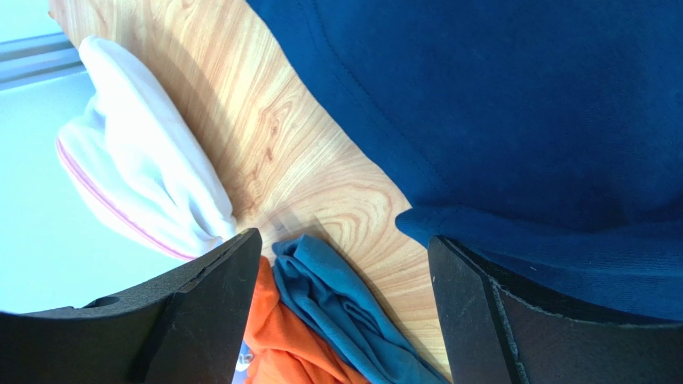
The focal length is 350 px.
- If the photo were flipped vertically, which side would the blue-grey cloth at pixel (506,99) be on, right or left?
= right
- The blue-grey cloth at pixel (506,99) would fall on which page of a book spread, left or right, if the image is printed as-is?
= right
